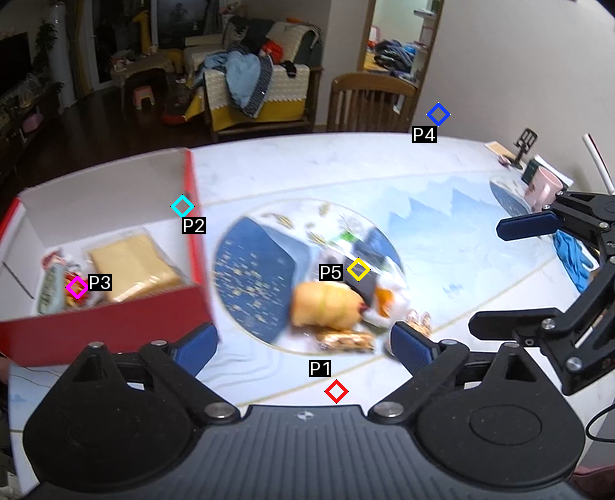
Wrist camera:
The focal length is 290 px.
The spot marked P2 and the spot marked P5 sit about 24.9 cm from each other.
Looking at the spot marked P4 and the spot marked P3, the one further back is the spot marked P4.
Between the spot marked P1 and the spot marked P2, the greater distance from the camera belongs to the spot marked P2.
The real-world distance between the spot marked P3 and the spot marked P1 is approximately 30.8 cm.
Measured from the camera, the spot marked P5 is 29.6 cm away.
